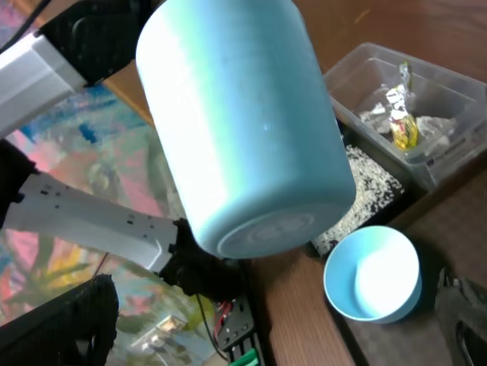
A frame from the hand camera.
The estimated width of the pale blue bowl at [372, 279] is 11.8 cm.
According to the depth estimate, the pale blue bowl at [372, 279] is 42.9 cm from the camera.
